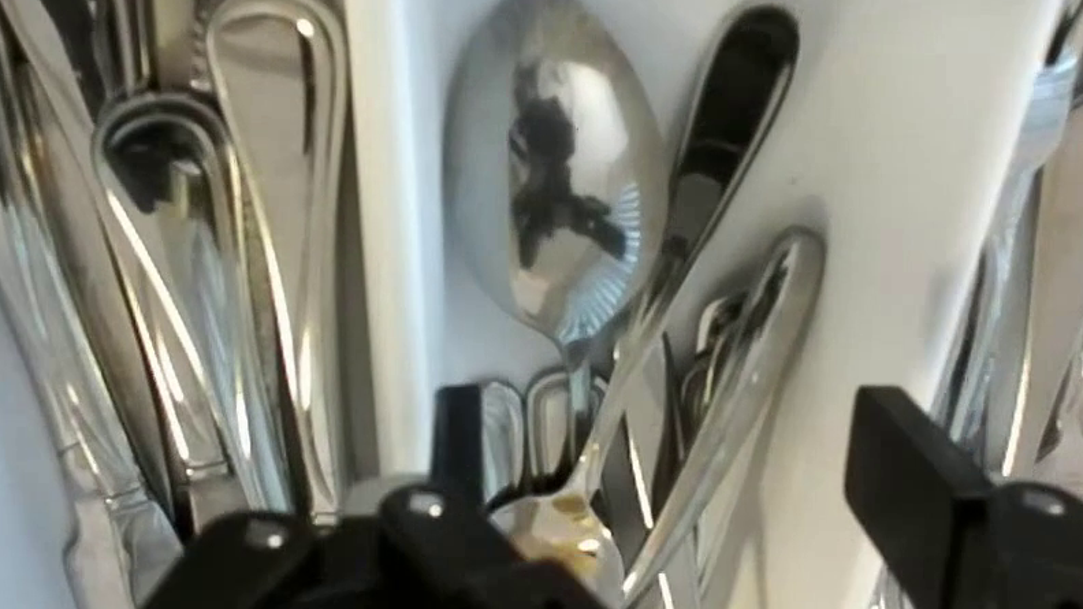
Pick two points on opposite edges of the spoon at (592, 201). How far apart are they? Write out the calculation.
Actual span ≈ 4.1 cm
Edge pixels: (470, 266), (665, 163)
Span in pixels = √((665 − 470)² + (266 − 163)²) = 221 px
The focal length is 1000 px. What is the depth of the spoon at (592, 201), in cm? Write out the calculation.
Distance from the camera = focal length × actual span ÷ span in pixels = 1000 × 4.1 ÷ 221 = 18.6 cm
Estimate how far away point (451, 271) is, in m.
0.199
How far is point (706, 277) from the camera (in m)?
0.204
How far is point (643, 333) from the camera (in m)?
0.205
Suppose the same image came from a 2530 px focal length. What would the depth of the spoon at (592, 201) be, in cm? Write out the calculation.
Distance from the camera = focal length × actual span ÷ span in pixels = 2530 × 4.1 ÷ 221 = 46.9 cm
